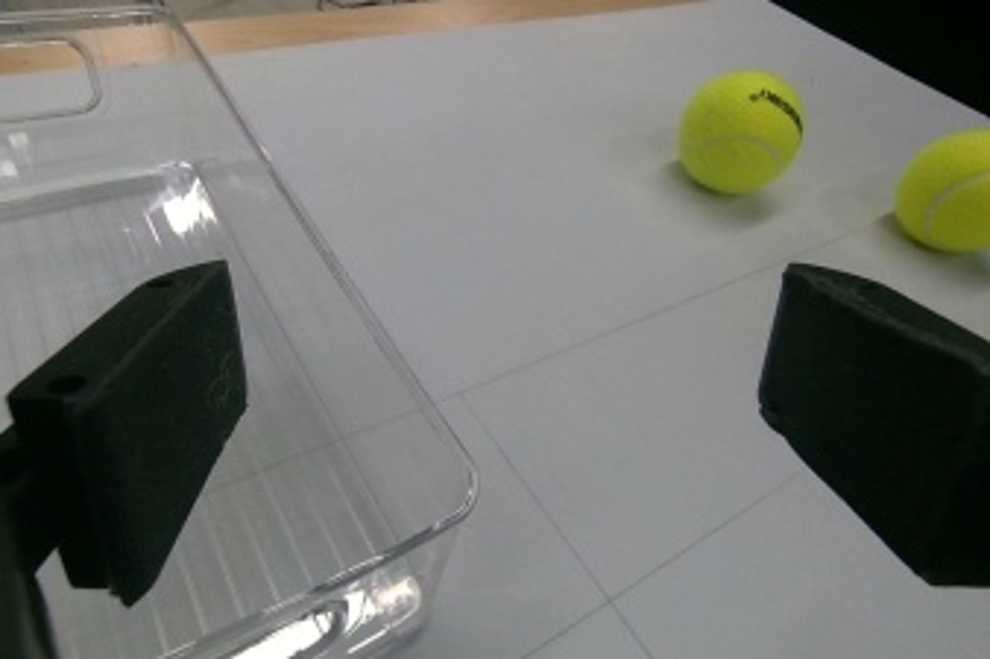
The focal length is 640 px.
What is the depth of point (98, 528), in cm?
6.8
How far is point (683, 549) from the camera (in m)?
0.21
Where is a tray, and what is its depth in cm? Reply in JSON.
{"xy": [77, 180], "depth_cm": 29.7}
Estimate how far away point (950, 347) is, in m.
0.07
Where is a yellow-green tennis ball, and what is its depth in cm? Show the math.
Location: (973, 183)
Endpoints: (972, 130), (972, 250)
Apparent span = 250 - 130 = 120 px
True span ≈ 6.4 cm
Distance from the camera = focal length * true span / apparent span = 640 * 6.4 / 120 = 34.1 cm
